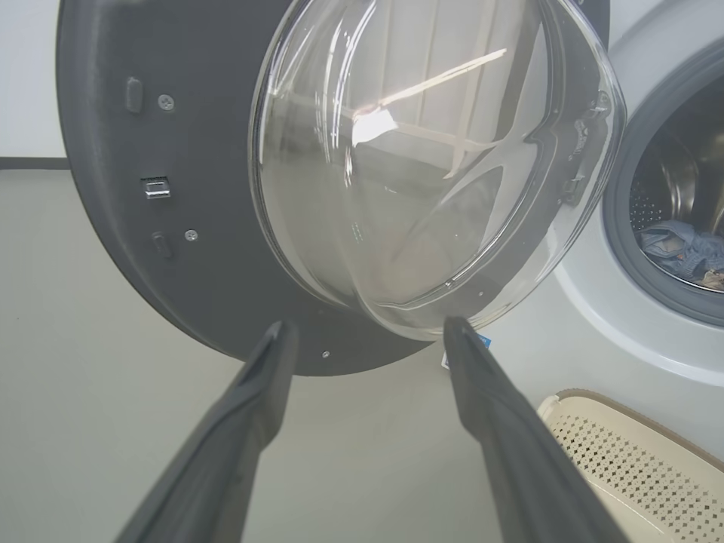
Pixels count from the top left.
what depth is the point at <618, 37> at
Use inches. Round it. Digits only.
14
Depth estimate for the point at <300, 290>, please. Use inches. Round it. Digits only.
11
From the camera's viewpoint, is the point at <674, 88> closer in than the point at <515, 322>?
yes
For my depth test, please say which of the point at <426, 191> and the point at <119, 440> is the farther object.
point at <119, 440>
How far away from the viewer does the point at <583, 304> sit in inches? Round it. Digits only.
20
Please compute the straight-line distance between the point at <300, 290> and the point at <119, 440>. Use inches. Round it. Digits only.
19
